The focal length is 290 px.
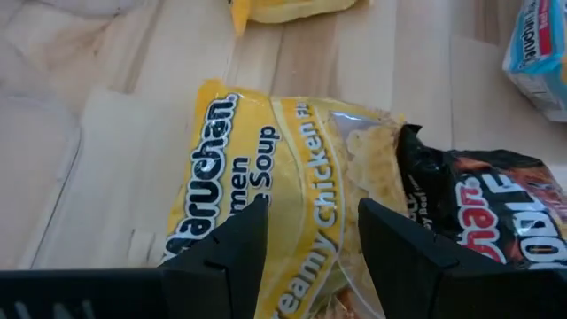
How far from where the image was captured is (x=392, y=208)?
0.382 ft

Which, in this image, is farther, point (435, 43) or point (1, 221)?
point (435, 43)

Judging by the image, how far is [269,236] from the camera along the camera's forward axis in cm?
10.4

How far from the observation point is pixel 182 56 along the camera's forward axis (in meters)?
0.170

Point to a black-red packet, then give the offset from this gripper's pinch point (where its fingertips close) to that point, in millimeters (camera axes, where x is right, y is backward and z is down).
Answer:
[483,208], offset (73, -10, 0)

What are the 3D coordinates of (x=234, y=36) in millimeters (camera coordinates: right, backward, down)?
(-32, -179, -79)

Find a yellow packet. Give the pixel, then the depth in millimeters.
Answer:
[292,191], 107 millimeters

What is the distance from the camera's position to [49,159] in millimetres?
142

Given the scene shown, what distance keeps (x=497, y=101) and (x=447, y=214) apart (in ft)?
0.422

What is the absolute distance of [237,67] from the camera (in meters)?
0.174

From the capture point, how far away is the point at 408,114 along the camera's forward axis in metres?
0.183

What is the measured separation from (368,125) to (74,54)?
0.541 feet

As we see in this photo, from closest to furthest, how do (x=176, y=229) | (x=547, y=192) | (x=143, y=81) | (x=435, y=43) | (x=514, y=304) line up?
(x=514, y=304)
(x=176, y=229)
(x=547, y=192)
(x=143, y=81)
(x=435, y=43)

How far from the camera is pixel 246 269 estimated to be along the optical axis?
74mm

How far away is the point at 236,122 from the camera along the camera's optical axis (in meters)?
0.118

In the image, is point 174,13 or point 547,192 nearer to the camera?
point 547,192

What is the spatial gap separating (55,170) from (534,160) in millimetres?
236

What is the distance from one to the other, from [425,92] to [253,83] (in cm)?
11.4

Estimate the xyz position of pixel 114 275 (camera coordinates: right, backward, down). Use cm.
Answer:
(-2.1, -3.5, 1.4)
